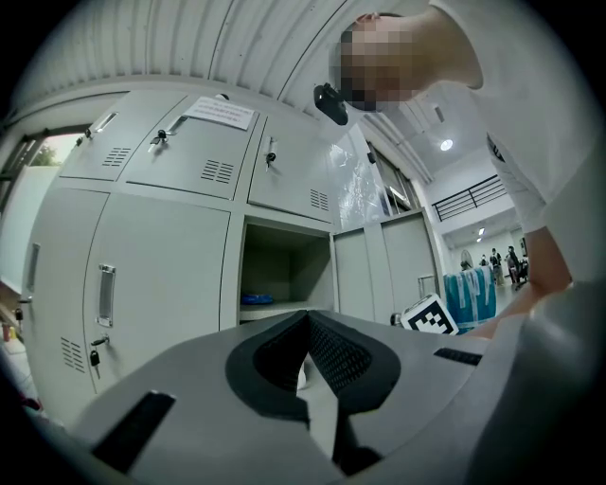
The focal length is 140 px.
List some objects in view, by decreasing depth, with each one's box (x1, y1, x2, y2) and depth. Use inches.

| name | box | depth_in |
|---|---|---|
| blue folded item | [241, 294, 274, 305] | 16.1 |
| gray metal locker | [249, 117, 332, 223] | 15.6 |
| gray metal locker | [331, 210, 443, 324] | 11.9 |

